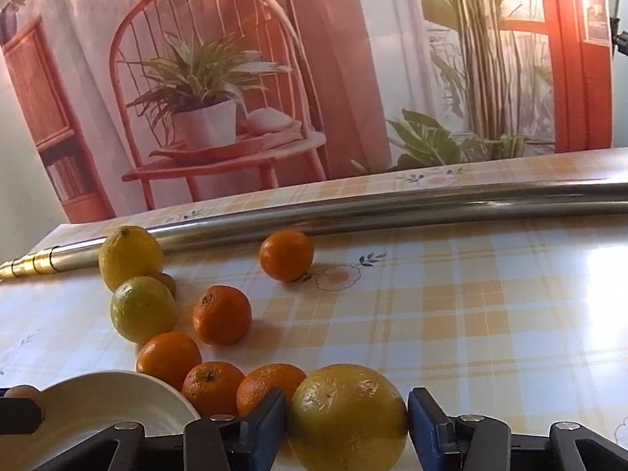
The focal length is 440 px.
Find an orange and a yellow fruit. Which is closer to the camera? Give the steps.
Orange: at (167, 358), depth ≈ 23.0 cm
Yellow fruit: at (346, 411), depth ≈ 12.3 cm
Depths: 12.3 < 23.0
Answer: yellow fruit
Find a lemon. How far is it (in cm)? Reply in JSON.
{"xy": [144, 310], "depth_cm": 27.2}
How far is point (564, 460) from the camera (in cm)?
7.2
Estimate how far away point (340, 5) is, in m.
0.581
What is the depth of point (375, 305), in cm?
27.3
